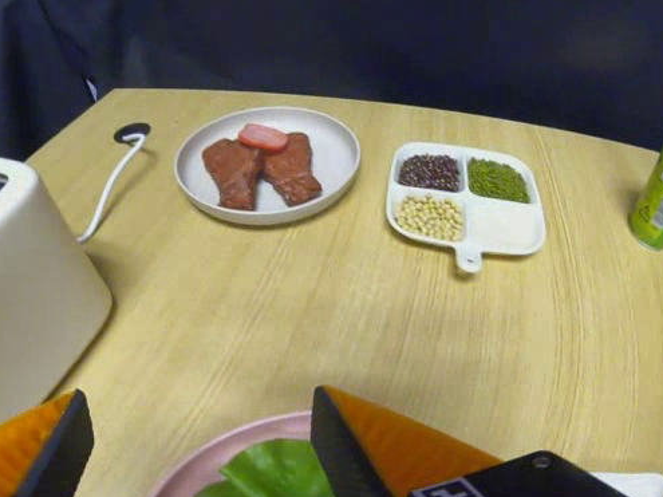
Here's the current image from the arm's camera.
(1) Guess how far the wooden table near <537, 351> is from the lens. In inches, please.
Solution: 12.2 in.
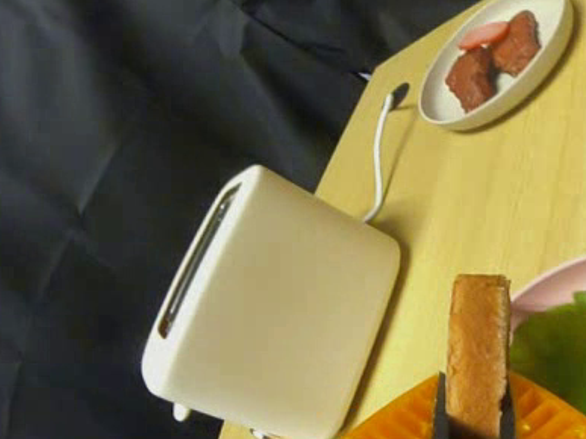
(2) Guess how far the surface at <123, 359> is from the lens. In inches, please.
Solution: 37.6 in.
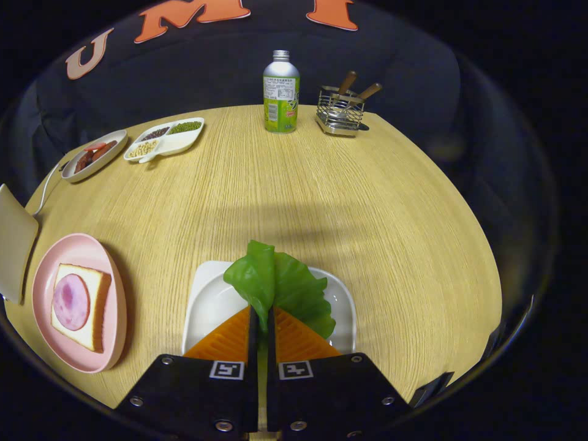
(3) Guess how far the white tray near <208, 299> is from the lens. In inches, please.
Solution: 6.0 in.
